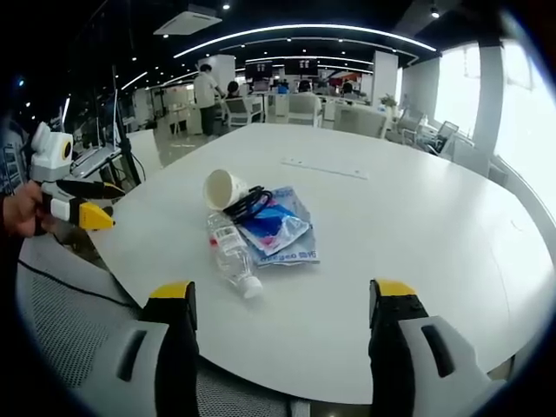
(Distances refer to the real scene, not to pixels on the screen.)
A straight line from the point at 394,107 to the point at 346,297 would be 12 ft long.
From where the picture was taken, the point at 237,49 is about 14 ft away.
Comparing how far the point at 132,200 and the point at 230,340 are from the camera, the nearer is the point at 230,340.
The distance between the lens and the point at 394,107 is 8 ft.
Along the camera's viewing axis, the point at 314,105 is 7 ft out.
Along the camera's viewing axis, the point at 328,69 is 15 ft out.
